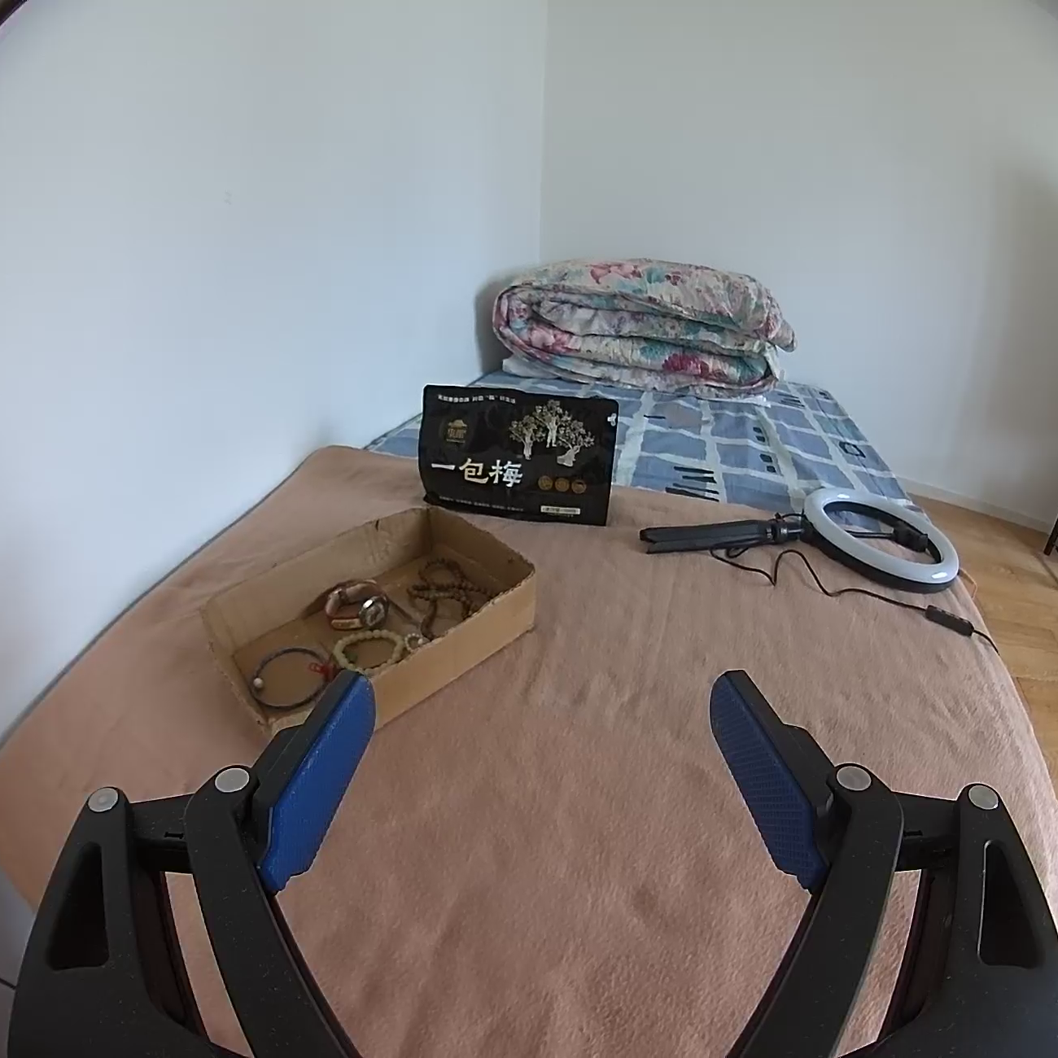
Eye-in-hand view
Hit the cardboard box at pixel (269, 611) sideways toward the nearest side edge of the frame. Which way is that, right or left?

left

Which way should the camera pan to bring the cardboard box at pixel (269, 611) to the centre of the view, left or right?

left

